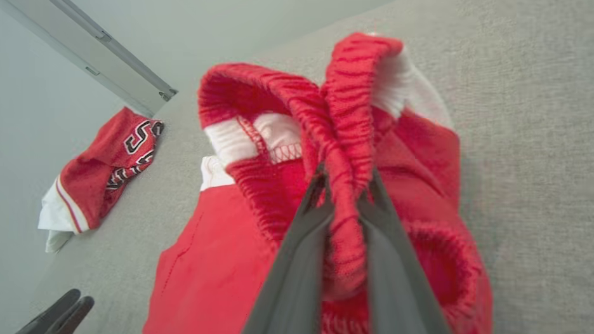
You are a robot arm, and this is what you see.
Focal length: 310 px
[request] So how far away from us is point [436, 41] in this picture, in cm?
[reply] 23.2 cm
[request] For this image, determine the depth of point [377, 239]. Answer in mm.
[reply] 69 mm
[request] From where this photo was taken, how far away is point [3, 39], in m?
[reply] 0.867 m
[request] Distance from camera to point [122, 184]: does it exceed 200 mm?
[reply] yes
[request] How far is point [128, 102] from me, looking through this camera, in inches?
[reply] 43.6 in
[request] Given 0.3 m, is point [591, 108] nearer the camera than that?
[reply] yes
